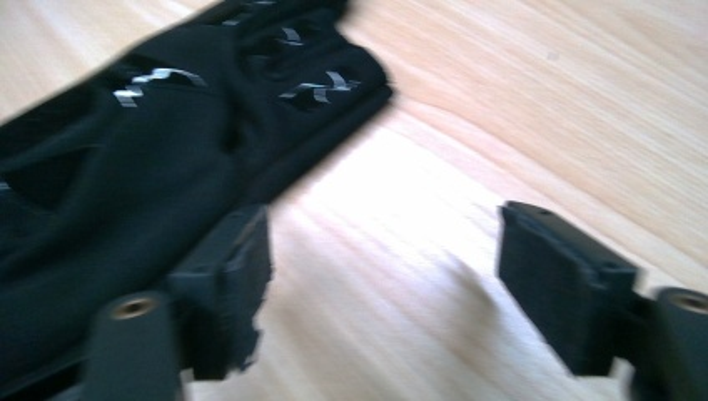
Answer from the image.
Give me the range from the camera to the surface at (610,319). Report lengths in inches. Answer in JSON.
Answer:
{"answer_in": 2.5}
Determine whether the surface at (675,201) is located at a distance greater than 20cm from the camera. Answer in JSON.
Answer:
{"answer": false}
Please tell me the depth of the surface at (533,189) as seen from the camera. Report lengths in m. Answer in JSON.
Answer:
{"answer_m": 0.131}
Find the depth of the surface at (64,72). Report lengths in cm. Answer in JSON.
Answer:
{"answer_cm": 15.9}
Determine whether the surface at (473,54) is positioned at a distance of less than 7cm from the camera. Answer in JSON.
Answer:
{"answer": false}
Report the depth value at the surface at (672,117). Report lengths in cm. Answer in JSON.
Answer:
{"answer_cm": 14.8}
